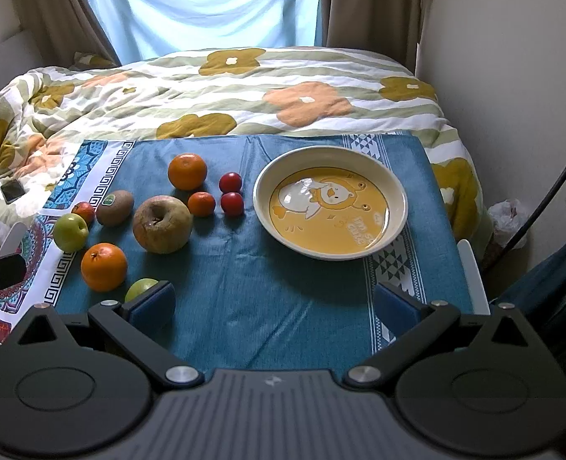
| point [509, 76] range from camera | 68.5 cm |
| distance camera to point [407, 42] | 126.5 cm |
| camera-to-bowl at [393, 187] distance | 40.7 cm |
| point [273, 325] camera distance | 31.6 cm |
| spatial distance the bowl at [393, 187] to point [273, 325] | 24.3 cm |
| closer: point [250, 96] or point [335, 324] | point [335, 324] |
